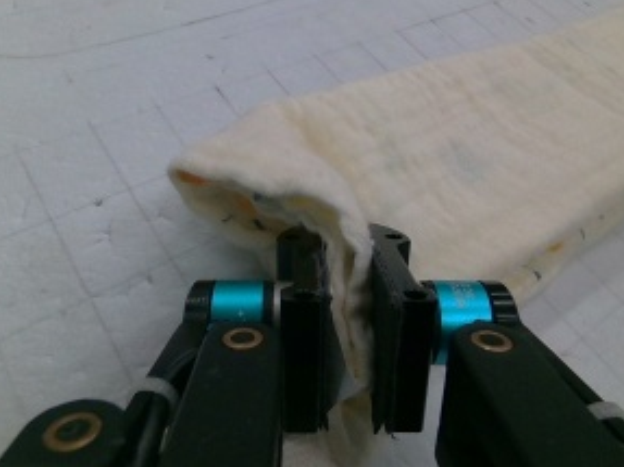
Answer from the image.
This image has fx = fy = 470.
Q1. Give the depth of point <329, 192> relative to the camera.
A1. The camera is separated from point <329, 192> by 8.9 cm.

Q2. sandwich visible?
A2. no

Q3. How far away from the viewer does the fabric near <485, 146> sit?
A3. From the viewpoint of this photo, the fabric near <485, 146> is 12.0 cm away.

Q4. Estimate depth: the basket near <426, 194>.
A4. I don't see the basket anywhere in the frame.

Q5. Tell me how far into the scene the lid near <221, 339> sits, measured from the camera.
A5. This photo doesn't show any lid.

